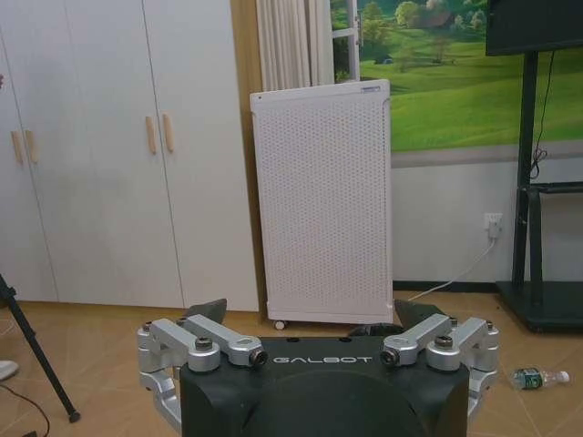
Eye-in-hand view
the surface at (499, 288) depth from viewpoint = 1.748 m
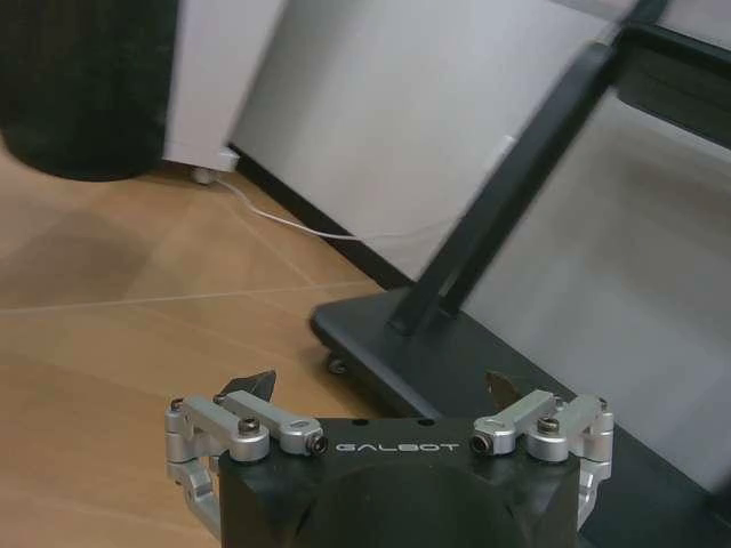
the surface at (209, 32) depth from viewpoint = 0.834 m
